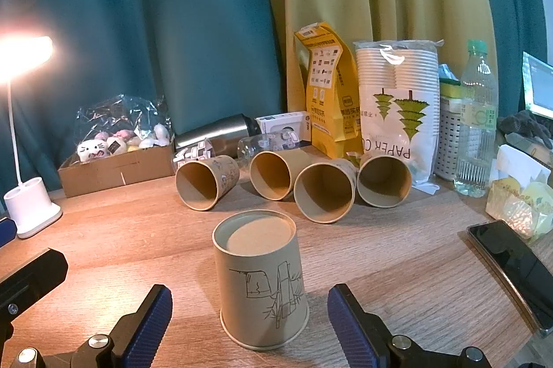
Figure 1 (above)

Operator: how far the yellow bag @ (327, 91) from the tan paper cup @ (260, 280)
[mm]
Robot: 406 millimetres
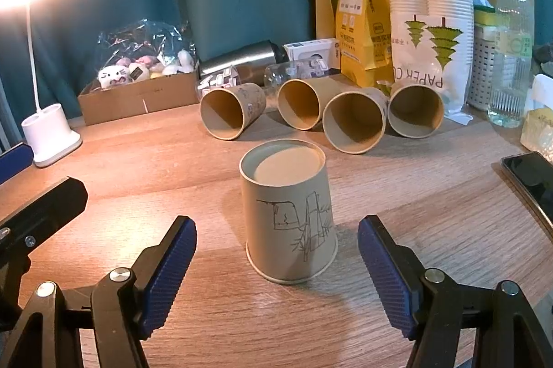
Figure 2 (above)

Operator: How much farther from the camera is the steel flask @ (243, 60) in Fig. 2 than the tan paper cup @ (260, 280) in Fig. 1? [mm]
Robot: 355 millimetres
